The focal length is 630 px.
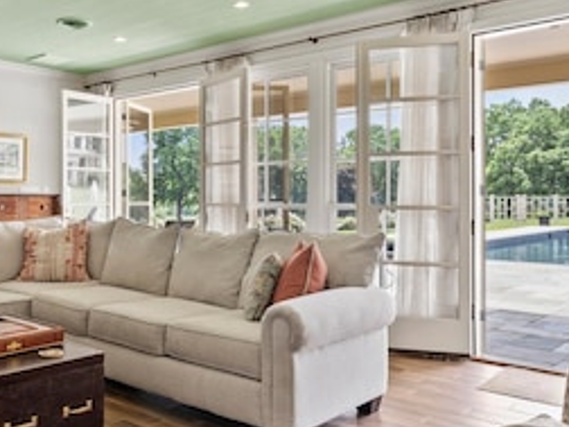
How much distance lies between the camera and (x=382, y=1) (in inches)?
193

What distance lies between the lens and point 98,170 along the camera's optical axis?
21.7 feet

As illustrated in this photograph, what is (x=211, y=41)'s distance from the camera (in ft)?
19.5

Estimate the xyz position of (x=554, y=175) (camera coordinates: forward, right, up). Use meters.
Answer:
(12.77, 4.88, 0.75)

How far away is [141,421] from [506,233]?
30.0ft

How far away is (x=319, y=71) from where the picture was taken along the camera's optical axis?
5.46 m

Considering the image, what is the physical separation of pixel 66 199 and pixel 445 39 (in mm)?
4146

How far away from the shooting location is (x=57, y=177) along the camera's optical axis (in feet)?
22.9

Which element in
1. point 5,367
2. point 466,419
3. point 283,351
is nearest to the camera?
point 5,367

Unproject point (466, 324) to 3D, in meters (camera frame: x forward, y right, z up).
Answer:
(4.59, 1.19, -0.74)

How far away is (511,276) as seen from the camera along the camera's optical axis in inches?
348

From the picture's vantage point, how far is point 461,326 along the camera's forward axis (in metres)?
4.59

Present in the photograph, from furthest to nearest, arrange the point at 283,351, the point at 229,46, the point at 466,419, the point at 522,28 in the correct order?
the point at 229,46
the point at 522,28
the point at 466,419
the point at 283,351

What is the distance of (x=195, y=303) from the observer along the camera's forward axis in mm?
3703

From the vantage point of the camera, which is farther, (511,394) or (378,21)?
(378,21)

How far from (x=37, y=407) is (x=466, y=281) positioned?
314cm

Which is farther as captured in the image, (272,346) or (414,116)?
(414,116)

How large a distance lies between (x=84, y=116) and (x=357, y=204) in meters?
3.32

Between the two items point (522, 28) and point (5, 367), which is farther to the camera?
point (522, 28)

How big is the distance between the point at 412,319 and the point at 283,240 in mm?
1515

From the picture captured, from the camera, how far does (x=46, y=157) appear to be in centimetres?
683

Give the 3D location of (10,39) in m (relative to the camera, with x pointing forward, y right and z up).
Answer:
(5.42, -2.53, 1.60)

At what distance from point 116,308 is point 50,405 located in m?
1.16
